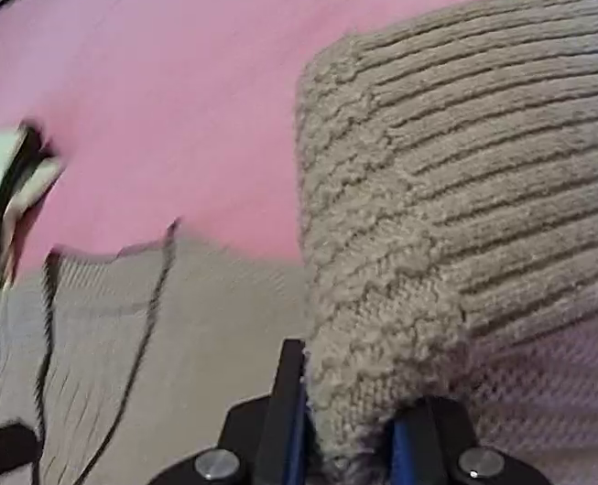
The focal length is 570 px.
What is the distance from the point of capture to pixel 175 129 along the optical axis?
554mm

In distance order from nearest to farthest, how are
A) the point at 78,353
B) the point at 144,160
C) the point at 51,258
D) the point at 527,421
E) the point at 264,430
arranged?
the point at 264,430, the point at 527,421, the point at 78,353, the point at 51,258, the point at 144,160

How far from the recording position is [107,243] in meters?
0.496

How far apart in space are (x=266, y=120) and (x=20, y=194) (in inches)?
12.25

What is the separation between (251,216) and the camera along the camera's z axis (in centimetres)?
42.8

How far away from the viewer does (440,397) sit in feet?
0.305

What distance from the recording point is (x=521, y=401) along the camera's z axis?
0.118 meters

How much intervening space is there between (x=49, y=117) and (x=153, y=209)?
1.218 feet

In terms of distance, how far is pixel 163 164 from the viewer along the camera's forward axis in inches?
20.72

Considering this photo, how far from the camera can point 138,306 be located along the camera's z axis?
0.413 m

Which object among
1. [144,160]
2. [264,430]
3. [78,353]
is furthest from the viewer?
[144,160]

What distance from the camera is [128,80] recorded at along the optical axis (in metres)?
0.682

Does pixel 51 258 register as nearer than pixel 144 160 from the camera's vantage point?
Yes

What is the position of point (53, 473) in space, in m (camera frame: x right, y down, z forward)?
(-0.184, 0.172, 0.363)

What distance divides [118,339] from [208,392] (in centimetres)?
10.3

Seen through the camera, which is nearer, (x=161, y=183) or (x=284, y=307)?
(x=284, y=307)

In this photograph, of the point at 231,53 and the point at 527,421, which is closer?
the point at 527,421

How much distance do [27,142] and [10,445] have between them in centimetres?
54.7

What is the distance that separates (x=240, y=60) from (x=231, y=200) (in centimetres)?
20.6

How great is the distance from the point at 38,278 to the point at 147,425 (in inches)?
8.23

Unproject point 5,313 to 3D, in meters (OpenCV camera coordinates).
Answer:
(-0.279, 0.070, 0.478)

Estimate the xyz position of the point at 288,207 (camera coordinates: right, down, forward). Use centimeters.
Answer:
(-0.8, -2.6, 41.4)

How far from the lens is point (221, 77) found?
57.4 centimetres
